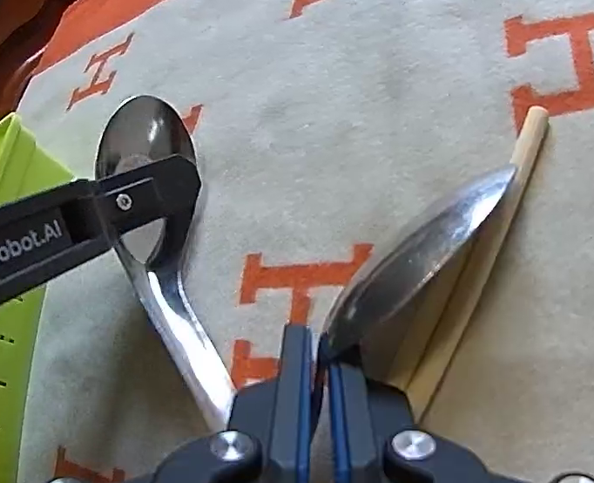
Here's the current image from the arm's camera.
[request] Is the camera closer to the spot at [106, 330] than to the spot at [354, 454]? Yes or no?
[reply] no
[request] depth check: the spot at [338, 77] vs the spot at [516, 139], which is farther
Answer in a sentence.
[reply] Of the two, the spot at [338, 77] and the spot at [516, 139], the farther is the spot at [338, 77].
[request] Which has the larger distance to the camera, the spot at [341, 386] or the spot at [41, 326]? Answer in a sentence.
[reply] Between the spot at [341, 386] and the spot at [41, 326], the more distant from the lens is the spot at [41, 326].
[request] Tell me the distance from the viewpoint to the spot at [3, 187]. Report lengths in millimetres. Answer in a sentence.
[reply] From the lens, the spot at [3, 187] is about 224mm away.
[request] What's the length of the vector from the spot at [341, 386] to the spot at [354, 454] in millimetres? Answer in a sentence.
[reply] From the spot at [341, 386] to the spot at [354, 454] it is 20mm.
